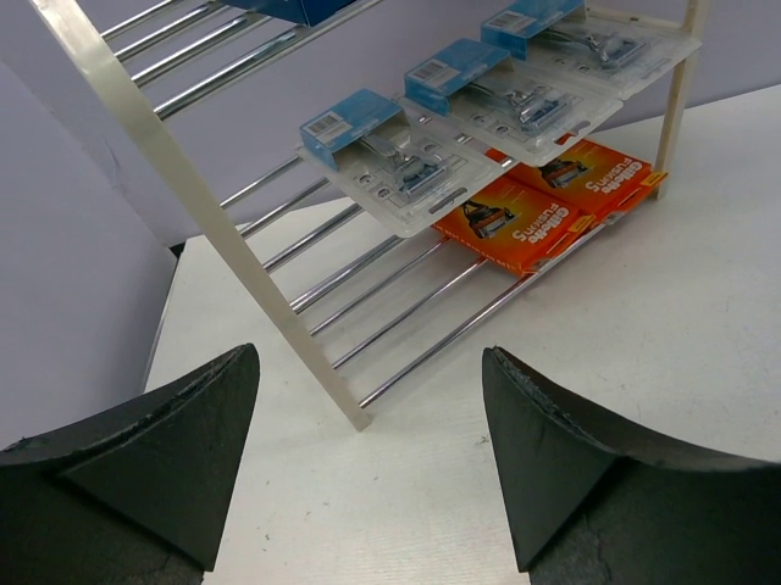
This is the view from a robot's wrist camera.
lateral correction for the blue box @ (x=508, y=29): right
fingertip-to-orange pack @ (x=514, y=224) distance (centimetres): 41.5
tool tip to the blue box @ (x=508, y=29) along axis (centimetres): 42.4
